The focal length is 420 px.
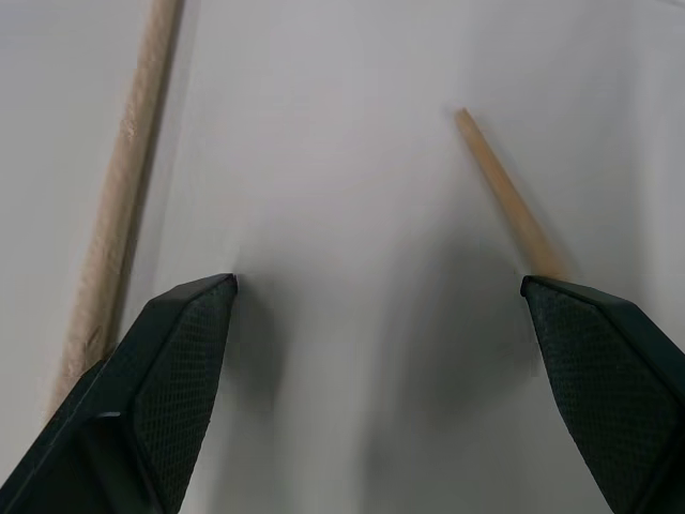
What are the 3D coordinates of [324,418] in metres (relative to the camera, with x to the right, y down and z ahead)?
(-0.004, 0.035, 0.094)

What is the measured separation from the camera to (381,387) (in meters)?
0.096

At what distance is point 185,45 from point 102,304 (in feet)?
0.280

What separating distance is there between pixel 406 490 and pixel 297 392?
31 mm

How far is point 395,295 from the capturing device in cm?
10.5

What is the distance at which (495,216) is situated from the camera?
0.377 feet

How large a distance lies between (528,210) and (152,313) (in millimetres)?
96

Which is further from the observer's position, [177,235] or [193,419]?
[177,235]

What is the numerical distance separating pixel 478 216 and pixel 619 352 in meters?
0.056

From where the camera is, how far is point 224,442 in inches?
3.59

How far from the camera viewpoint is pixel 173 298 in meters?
0.076

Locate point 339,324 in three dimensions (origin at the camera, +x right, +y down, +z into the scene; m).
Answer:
(-0.001, 0.016, 0.101)

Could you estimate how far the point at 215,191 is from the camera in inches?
4.38

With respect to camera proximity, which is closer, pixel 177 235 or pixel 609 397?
pixel 609 397

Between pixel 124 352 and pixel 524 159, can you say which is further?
pixel 524 159

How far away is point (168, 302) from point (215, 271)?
30 millimetres

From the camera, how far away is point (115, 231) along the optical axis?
102 mm

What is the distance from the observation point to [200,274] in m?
0.103

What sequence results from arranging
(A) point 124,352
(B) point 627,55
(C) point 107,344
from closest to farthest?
(A) point 124,352 < (C) point 107,344 < (B) point 627,55

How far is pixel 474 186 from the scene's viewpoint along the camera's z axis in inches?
4.66

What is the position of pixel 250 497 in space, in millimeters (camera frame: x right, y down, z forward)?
(-19, 50, 87)

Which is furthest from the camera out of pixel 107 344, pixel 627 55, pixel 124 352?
pixel 627 55

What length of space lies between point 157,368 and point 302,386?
0.041m
